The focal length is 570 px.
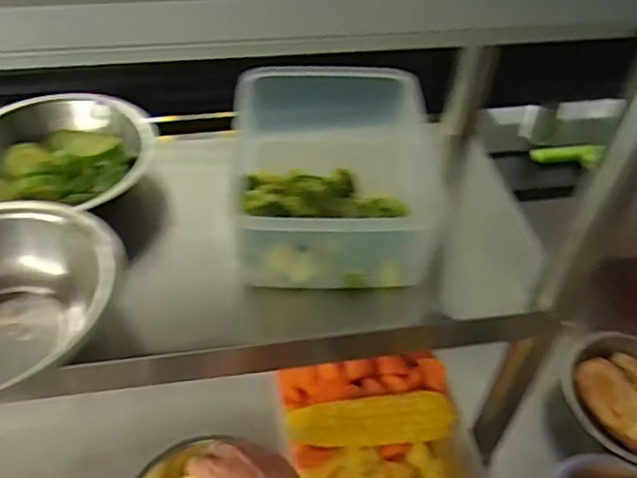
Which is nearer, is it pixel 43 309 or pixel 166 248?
pixel 43 309

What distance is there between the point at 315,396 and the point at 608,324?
519 mm

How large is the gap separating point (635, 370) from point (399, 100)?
45.6cm

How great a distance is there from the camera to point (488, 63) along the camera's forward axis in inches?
22.94

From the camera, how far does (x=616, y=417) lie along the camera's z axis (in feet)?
2.206

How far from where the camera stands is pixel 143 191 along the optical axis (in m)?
0.629

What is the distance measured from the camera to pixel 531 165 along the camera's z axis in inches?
32.32

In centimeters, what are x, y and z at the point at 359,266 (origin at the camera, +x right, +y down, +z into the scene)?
(3.3, 2.2, 46.2)

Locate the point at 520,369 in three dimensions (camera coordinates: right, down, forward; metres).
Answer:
(0.196, 0.126, 0.557)

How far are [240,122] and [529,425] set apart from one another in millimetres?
546

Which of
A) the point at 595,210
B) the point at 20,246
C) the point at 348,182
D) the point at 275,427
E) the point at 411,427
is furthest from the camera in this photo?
the point at 275,427

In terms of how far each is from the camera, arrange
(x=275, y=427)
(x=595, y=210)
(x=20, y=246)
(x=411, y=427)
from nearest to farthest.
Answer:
(x=595, y=210)
(x=20, y=246)
(x=411, y=427)
(x=275, y=427)

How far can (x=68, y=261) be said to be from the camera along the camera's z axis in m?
0.453

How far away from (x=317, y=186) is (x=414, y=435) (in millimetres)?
277

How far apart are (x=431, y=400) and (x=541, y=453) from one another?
0.786ft

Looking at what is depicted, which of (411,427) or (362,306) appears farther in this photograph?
(411,427)

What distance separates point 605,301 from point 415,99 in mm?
523

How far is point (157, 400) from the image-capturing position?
0.713m

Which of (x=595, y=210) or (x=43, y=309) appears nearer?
(x=595, y=210)

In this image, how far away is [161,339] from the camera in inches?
20.68

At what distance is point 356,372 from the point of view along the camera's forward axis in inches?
25.67

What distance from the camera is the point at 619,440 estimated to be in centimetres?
66.1

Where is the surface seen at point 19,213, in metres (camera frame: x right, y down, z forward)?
(-0.234, -0.020, 0.450)
